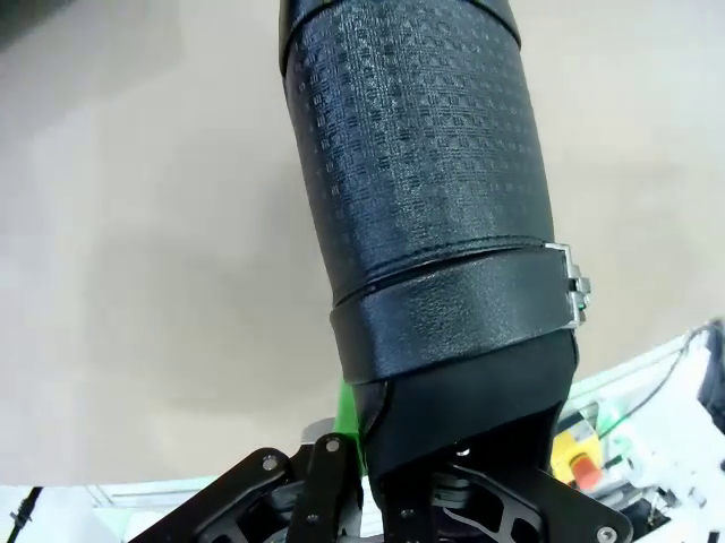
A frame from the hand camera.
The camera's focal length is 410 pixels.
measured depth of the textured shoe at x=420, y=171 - 87 millimeters
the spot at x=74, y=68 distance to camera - 176 millimeters
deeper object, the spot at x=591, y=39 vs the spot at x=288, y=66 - the spot at x=591, y=39
